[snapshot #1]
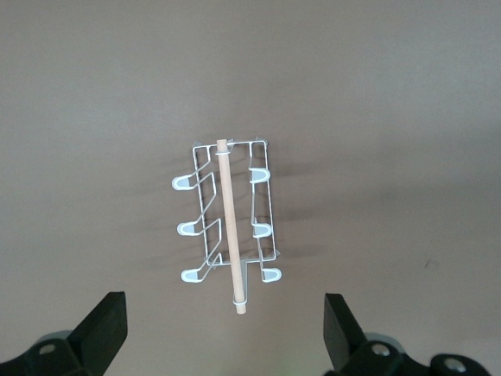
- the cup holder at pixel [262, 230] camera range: 47.7 centimeters
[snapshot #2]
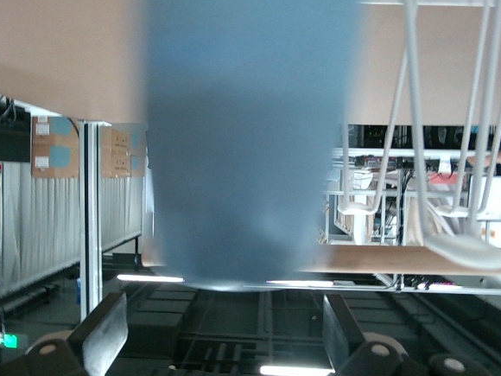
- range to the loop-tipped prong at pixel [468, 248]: 12.1 centimeters
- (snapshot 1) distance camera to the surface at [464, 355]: 69.2 centimeters
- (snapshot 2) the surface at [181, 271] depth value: 12.8 centimeters
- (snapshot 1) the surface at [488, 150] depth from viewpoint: 61.6 centimeters
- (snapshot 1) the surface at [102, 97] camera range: 59.7 centimeters
